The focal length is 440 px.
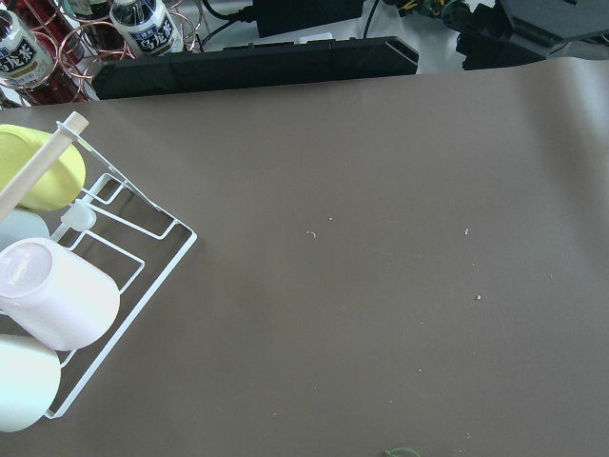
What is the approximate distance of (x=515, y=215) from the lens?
1.577 ft

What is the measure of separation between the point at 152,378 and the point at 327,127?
0.333 metres

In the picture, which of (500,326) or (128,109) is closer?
(500,326)

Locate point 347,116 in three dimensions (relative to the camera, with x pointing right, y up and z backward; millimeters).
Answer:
(51, 135, -524)

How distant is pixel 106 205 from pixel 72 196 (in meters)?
0.081

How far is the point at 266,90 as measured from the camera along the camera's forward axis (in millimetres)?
538

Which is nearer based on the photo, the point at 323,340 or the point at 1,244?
the point at 1,244

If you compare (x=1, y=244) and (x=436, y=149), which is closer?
(x=1, y=244)

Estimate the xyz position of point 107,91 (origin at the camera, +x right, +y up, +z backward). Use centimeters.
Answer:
(-24.0, 16.9, -53.7)

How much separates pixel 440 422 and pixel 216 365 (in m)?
0.224

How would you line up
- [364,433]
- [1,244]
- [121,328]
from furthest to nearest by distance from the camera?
[121,328], [364,433], [1,244]

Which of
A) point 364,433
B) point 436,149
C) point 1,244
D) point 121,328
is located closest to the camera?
point 1,244

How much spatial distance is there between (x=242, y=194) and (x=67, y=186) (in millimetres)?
175

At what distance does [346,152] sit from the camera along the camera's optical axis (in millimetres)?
510

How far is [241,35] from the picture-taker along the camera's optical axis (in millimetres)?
681

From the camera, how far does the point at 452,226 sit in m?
0.479

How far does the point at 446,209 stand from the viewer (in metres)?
0.485

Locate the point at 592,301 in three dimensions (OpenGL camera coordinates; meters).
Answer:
(0.293, -0.072, -0.451)

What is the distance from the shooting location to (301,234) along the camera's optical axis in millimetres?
482

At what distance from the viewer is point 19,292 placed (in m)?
0.308

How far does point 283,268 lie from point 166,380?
161mm

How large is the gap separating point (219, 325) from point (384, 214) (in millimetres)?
212

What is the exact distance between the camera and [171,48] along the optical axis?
0.528 meters
